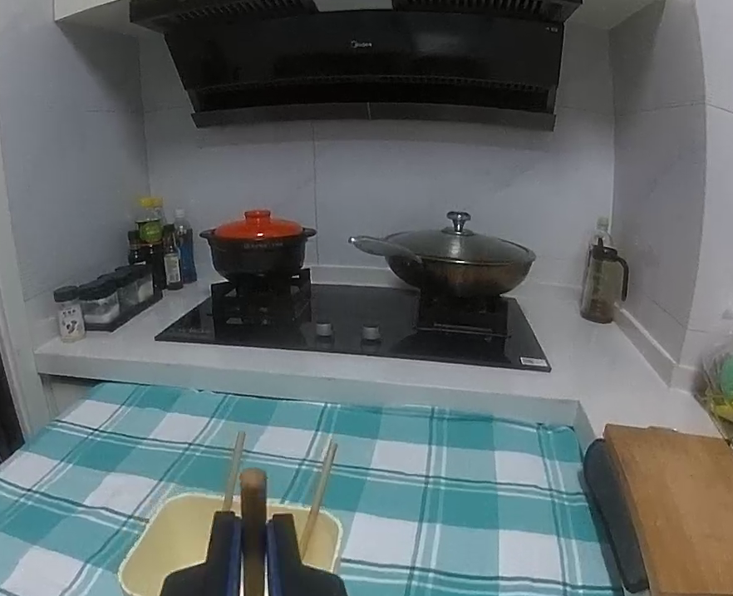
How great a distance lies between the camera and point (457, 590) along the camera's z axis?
18.00 inches

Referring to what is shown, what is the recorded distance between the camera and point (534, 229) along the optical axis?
1.269 meters

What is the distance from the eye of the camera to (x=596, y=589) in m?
0.457

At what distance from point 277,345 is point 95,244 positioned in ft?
1.796

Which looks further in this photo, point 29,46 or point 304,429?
point 29,46

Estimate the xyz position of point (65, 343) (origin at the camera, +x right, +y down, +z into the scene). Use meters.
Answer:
(-0.606, 0.077, 0.905)

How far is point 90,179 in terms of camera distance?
106.1cm

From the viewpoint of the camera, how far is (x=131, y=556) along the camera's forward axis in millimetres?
326

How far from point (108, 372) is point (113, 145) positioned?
2.055 ft

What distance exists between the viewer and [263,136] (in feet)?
4.209

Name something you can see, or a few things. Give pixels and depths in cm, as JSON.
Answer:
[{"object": "cream square plastic holder", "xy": [151, 564], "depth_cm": 35.2}]

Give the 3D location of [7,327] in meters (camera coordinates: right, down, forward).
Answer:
(-0.676, 0.032, 0.799)

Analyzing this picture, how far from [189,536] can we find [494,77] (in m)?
1.060

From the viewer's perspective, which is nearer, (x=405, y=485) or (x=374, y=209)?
(x=405, y=485)

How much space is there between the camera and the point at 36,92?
2.770 ft

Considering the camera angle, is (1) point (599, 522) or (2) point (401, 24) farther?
(2) point (401, 24)

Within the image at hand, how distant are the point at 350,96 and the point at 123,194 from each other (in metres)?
0.623

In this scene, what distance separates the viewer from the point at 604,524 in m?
0.535
